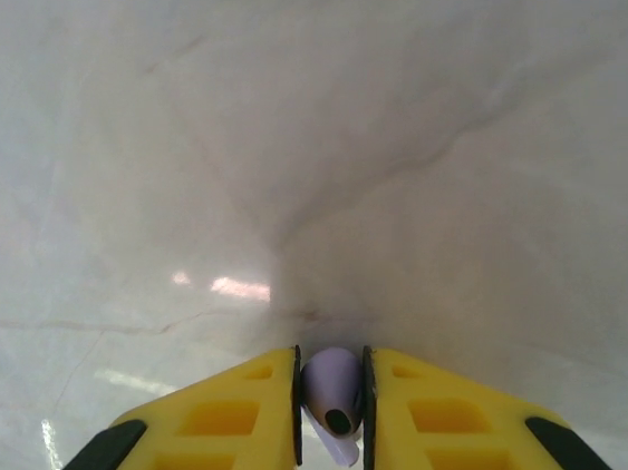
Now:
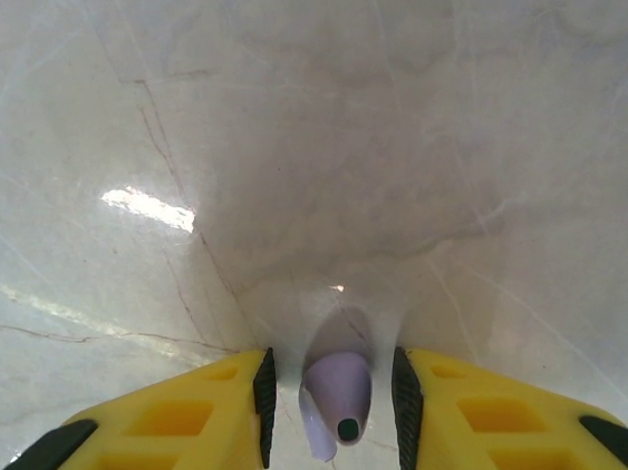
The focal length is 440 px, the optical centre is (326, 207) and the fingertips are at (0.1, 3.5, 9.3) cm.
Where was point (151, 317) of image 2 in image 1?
[213, 293]
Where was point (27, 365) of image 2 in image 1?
[129, 364]
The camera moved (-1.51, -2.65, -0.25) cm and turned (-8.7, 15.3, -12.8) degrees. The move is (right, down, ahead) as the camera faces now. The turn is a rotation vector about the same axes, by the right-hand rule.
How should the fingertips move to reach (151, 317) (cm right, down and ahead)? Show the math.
In image 1: (213, 293)
Lens distortion: small
Corrected for the turn = (213, 293) rotated by (8.7, -15.3, 12.8) degrees = (68, 187)
Disparity in y = 187 - 317 = -130 px
Pixels from centre = 187 - 207 = -20 px
Depth = (focal length × move down - pixels from centre × move ahead) / disparity = (440 × (-2.65) - (-20) × (-0.25)) / (-130) = (-1166 - 5) / (-130) = -1171 / (-130) = 9.0 cm
Right of the camera = (x - centre x) × depth / focal length = (151 - 326) × 9.0 / 440 = -3.6 cm
Down from the camera = (y - centre y) × depth / focal length = (317 - 207) × 9.0 / 440 = 2.2 cm
Offset = (right, down, depth) - fingertips = (-3.6, 2.2, 9.0) - (0.1, 3.5, 9.3) = (-3.7, -1.3, -0.3) cm
Between the fingers? maybe
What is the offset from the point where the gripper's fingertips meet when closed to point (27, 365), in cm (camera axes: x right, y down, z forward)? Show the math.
In image 1: (129, 364)
Lens distortion: small
Corrected for the turn = (129, 364) rotated by (8.7, -15.3, 12.8) degrees = (-53, 246)
Disparity in y = 246 - 365 = -119 px
Pixels from centre = 246 - 207 = 39 px
Depth = (focal length × move down - pixels from centre × move ahead) / disparity = (440 × (-2.65) - 39 × (-0.25)) / (-119) = (-1166 - (-9.75)) / (-119) = -1156.25 / (-119) = 9.7 cm
Right of the camera = (x - centre x) × depth / focal length = (27 - 326) × 9.7 / 440 = -6.6 cm
Down from the camera = (y - centre y) × depth / focal length = (365 - 207) × 9.7 / 440 = 3.5 cm
Offset = (right, down, depth) - fingertips = (-6.6, 3.5, 9.7) - (0.1, 3.5, 9.3) = (-6.7, 0.0, 0.4) cm
Between the fingers? no
